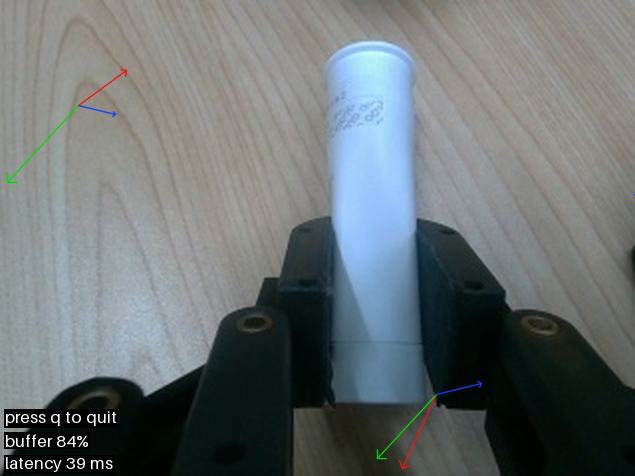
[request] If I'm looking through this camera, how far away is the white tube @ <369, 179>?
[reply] 95 mm
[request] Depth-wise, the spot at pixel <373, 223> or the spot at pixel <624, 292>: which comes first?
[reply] the spot at pixel <373, 223>
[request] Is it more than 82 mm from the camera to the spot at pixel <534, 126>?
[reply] yes
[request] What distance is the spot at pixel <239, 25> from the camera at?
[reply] 149 mm
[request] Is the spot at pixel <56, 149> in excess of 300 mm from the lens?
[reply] no
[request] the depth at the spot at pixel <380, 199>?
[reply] 94 mm
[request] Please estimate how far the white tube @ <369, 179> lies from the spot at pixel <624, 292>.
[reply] 79 mm
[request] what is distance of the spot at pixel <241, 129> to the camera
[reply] 131 mm
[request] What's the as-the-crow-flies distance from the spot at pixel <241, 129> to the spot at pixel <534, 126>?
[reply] 93 mm
